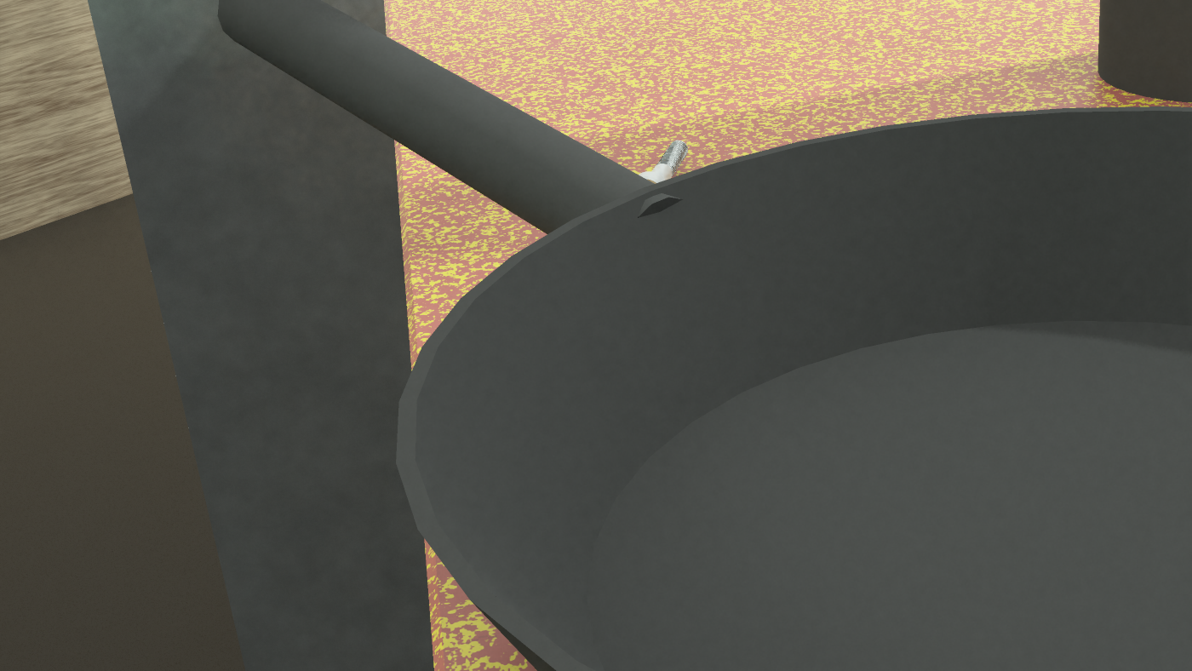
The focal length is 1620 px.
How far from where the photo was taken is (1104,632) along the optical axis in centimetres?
26.0

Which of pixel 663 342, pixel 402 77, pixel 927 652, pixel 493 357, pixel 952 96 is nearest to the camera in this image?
pixel 927 652

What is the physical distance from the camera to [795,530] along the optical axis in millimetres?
297

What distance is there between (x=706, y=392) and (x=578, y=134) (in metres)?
0.210

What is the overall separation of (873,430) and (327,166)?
107.0 centimetres

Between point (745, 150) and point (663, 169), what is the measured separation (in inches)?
1.73

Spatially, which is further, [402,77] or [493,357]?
[402,77]

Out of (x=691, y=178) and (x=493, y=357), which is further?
(x=691, y=178)

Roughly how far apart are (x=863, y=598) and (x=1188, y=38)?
29.0 cm

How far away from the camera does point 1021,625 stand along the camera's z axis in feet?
0.866

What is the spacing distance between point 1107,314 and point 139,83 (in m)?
1.071

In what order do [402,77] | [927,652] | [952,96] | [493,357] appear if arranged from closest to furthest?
[927,652] < [493,357] < [402,77] < [952,96]

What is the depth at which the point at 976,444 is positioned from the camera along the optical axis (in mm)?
318

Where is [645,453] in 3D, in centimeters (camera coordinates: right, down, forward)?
(1.0, 2.4, 32.6)

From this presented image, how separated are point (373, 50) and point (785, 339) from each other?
134 millimetres

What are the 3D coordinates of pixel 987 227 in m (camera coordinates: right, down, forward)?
(0.089, -0.024, 0.367)

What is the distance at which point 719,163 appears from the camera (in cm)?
36.0

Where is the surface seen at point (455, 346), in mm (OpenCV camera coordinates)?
(-25, 2, 292)

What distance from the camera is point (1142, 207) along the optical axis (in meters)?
0.361

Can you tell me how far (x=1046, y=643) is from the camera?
0.850 ft

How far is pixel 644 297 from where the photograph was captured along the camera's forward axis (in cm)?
34.0

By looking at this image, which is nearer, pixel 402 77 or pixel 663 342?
pixel 663 342

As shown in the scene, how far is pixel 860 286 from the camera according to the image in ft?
1.192
